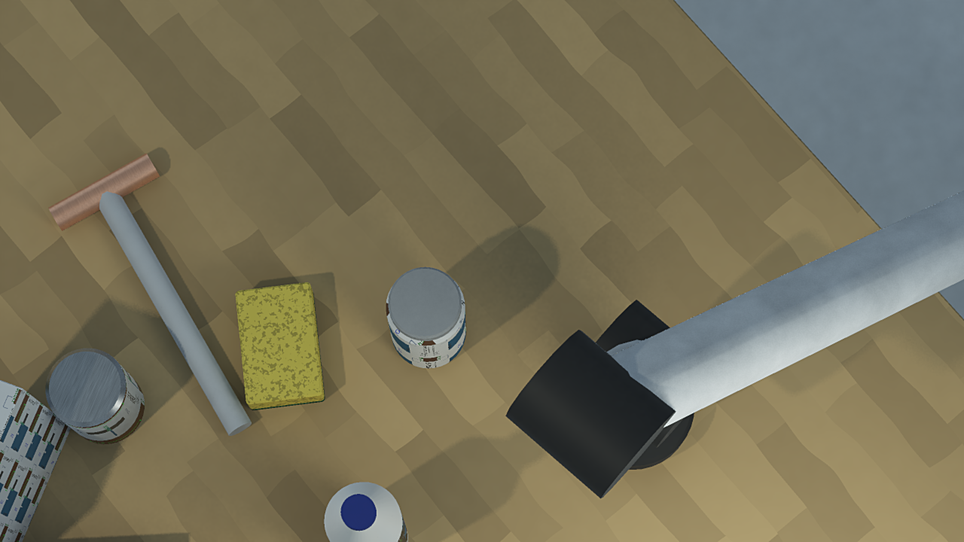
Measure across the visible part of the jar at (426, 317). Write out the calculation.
Real size ≈ 7.1 cm
Edges: (387, 319), (465, 316)
Apparent size = sqrt((465 - 387)^2 + (319 - 316)^2) = 78 px
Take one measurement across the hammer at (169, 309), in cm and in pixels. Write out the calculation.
Real size ≈ 29.0 cm
Edges: (97, 180), (238, 432)
Apparent size = sqrt((238 - 97)^2 + (432 - 180)^2) = 289 px
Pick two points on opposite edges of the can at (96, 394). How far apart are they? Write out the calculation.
Real size ≈ 7.1 cm
Edges: (67, 424), (123, 368)
Apparent size = sqrt((123 - 67)^2 + (424 - 368)^2) = 79 px
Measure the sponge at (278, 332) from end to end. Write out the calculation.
Real size ≈ 11.6 cm
Edges: (273, 287), (286, 405)
Apparent size = sqrt((286 - 273)^2 + (405 - 287)^2) = 119 px
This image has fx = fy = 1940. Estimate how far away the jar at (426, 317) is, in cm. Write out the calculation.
Distance = focal length * real size / apparent size = 1940 * 7.1 / 78 = 176.6 cm
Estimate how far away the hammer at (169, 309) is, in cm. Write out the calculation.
Distance = focal length * real size / apparent size = 1940 * 29.0 / 289 = 194.7 cm
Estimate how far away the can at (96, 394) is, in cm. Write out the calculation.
Distance = focal length * real size / apparent size = 1940 * 7.1 / 79 = 174.4 cm
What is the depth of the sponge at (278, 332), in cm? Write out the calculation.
Distance = focal length * real size / apparent size = 1940 * 11.6 / 119 = 189.1 cm
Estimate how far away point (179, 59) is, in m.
1.974
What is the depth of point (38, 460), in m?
1.810
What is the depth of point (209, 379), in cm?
186.9
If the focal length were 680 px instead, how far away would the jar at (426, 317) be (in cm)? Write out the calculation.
Distance = focal length * real size / apparent size = 680 * 7.1 / 78 = 61.9 cm
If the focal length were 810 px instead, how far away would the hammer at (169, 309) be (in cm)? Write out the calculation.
Distance = focal length * real size / apparent size = 810 * 29.0 / 289 = 81.3 cm
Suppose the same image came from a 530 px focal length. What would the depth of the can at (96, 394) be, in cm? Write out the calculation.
Distance = focal length * real size / apparent size = 530 * 7.1 / 79 = 47.6 cm
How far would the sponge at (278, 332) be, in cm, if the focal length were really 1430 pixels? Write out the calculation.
Distance = focal length * real size / apparent size = 1430 * 11.6 / 119 = 139.4 cm
